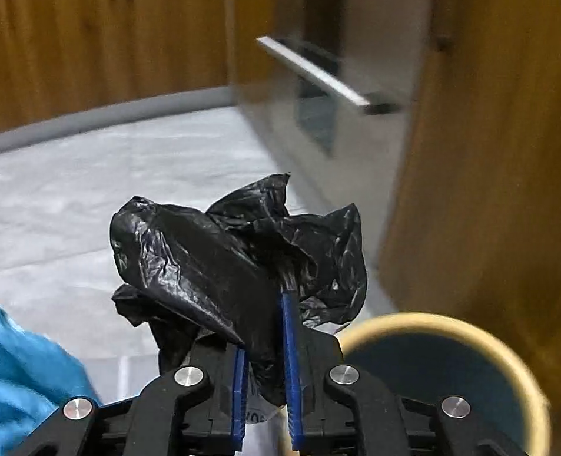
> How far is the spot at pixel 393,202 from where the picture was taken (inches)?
20.9
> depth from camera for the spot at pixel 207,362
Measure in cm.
8.5
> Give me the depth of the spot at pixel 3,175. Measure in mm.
1065
